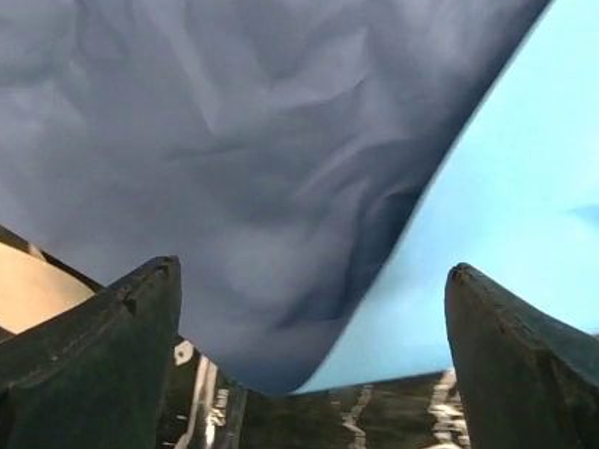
**Seen from the camera, which is farther off, point (x=131, y=424) or point (x=324, y=69)?**
point (x=324, y=69)

**What's the range from the camera to point (x=91, y=60)?**
20.3 centimetres

**Give the depth of point (x=70, y=156) relative to the camera.**
21.4 centimetres

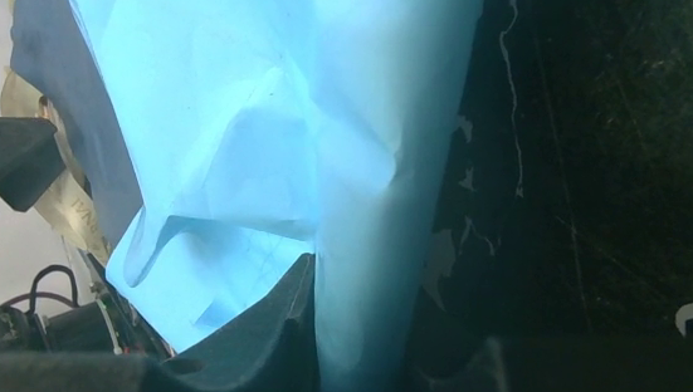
**Seen from the camera, which is farther off, point (x=537, y=300) or point (x=135, y=128)?**
point (x=135, y=128)

**What's the range from the camera to point (x=325, y=59)?**
8.4 centimetres

**Give the depth of point (x=545, y=150) relative to the camera.**
10.0 centimetres

